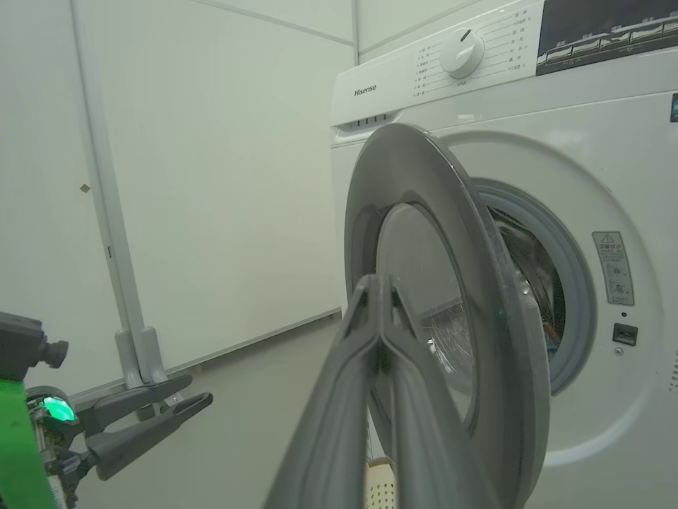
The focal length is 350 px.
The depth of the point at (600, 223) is 34.1 cm.
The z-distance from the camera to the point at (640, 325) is 32.7 cm.
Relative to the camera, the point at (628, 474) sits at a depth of 33.6 cm.
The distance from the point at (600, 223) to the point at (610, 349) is 14.1 cm.
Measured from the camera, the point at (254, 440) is 93.6 cm away.
